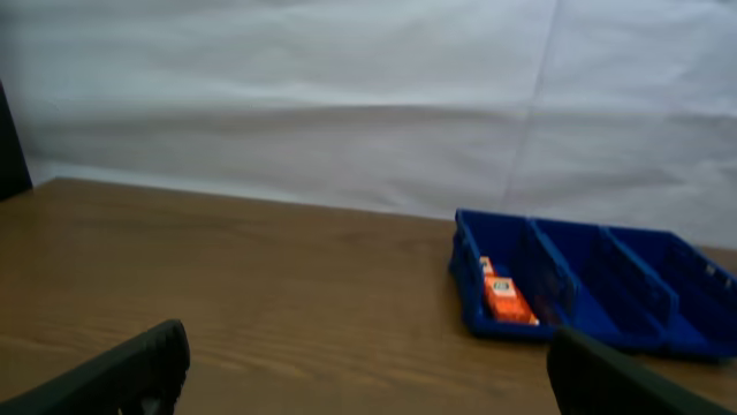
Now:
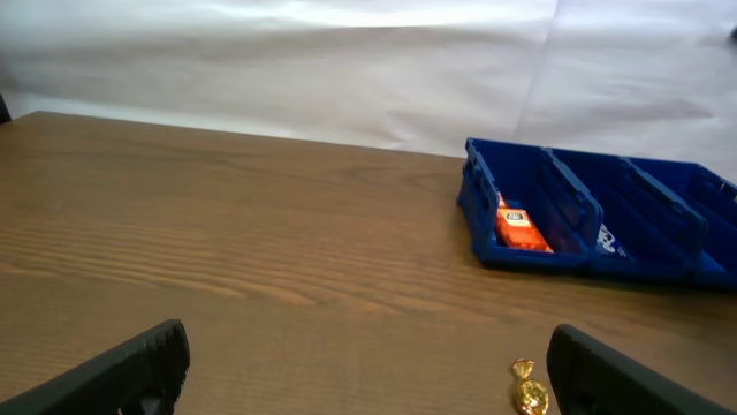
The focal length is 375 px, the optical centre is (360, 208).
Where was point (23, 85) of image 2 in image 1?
[46, 153]
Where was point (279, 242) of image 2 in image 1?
[280, 313]
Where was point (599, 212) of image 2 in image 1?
[576, 286]
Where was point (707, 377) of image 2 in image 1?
out of view
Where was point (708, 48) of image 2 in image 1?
[678, 124]
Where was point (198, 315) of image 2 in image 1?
[204, 391]
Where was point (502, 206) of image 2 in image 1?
[490, 275]
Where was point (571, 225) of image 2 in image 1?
[553, 296]
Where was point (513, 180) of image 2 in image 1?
[500, 249]
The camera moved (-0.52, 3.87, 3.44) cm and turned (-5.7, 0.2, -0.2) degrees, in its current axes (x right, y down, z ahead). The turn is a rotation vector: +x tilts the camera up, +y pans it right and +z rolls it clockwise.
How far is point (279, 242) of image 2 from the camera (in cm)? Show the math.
In image 1: (280, 313)
Lens distortion: small
With the camera's turn undone = (280, 313) rotated by (5.7, -0.2, 0.2) degrees = (280, 274)
Shift in y = 274 - 242 = 32 px
Pixels from centre = 274 - 208 = 66 px
Depth = (focal length * move down - pixels from centre * move ahead) / shift = (375 * 3.87 - 66 * 3.44) / 32 = (1451.25 - 227.04) / 32 = 1224.21 / 32 = 38.3 cm
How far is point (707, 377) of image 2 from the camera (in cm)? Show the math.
In image 1: out of view, so can't triangulate
Depth by eye ~ 29.4 cm
